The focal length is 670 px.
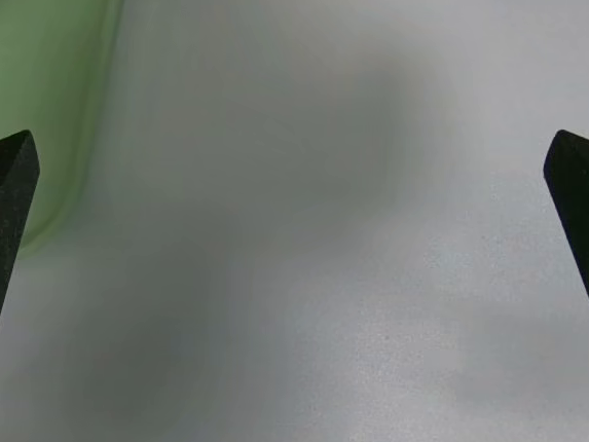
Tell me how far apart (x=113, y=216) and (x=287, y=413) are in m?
0.084

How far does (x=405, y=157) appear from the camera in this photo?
0.213 meters

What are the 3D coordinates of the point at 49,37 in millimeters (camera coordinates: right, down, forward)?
(-79, -60, 207)

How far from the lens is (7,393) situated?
215 mm

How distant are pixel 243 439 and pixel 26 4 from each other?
0.515 feet

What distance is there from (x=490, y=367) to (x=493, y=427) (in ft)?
0.061

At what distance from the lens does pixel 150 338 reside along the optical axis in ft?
0.703

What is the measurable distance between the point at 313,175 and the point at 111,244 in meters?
0.069

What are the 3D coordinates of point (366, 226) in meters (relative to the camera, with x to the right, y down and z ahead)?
(0.022, 0.001, 0.213)

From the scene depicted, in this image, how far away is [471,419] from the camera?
21.7 cm

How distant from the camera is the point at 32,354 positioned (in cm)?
21.4

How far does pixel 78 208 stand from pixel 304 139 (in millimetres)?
76

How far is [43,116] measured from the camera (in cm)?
20.8

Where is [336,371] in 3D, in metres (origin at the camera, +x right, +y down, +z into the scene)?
(0.013, 0.047, 0.216)

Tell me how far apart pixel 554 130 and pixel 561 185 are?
105mm

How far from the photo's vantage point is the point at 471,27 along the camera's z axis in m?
0.211

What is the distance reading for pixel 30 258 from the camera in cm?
21.3

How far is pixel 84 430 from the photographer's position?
8.49 inches
